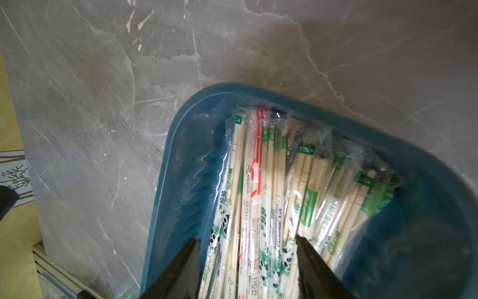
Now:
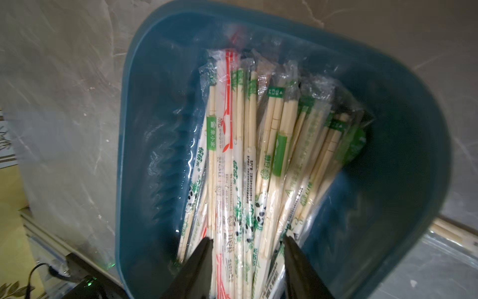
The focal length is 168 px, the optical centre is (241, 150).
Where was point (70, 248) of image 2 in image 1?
[82, 285]
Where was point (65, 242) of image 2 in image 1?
[77, 279]
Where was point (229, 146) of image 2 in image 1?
[257, 192]
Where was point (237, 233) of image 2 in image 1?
[264, 278]
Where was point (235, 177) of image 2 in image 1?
[263, 223]
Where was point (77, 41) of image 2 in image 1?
[100, 90]
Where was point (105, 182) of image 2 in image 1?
[122, 219]
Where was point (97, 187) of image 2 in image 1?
[114, 223]
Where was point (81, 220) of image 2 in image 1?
[95, 256]
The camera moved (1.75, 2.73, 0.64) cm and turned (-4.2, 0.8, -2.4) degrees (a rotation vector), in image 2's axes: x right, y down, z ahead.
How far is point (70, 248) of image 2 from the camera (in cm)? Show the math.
Match in image 1: (82, 285)
Lens distortion: small, but non-square pixels can throw off triangulation
Estimated depth ~ 35.9 cm
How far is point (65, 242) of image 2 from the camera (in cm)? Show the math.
Match in image 1: (77, 279)
Lens distortion: small, but non-square pixels can throw off triangulation
Estimated depth ~ 37.0 cm
